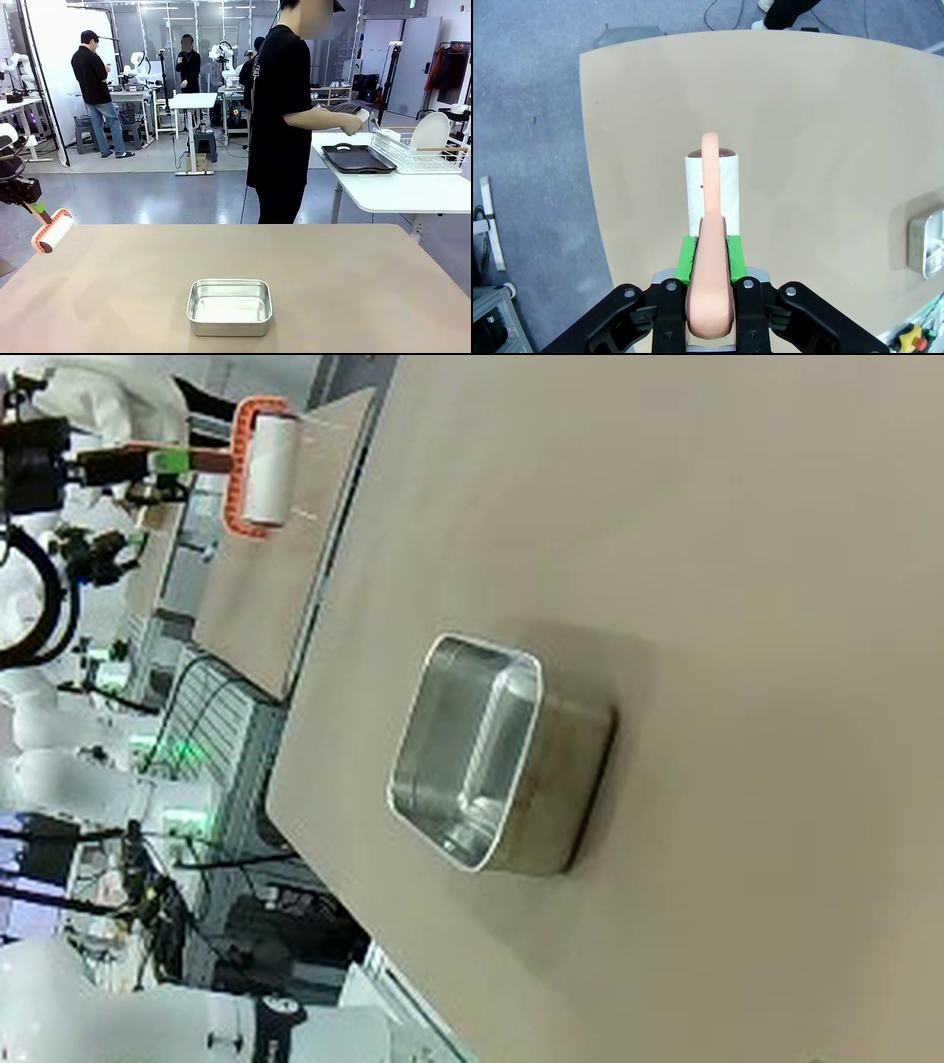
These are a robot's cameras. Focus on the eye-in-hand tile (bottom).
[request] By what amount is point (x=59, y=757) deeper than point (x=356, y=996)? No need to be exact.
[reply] 0.9 meters.
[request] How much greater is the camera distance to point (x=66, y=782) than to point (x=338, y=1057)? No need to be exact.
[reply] Point (x=66, y=782) is 1.0 meters farther back.
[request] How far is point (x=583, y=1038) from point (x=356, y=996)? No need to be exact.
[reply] Estimated: 0.7 meters.
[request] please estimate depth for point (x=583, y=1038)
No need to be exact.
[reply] It's roughly 0.6 meters from the lens.
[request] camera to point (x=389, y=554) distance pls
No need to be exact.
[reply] Its depth is about 1.1 meters.
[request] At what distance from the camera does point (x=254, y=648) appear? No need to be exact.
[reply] Estimated at 2.4 meters.
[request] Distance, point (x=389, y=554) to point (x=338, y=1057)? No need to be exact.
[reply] They're about 0.5 meters apart.
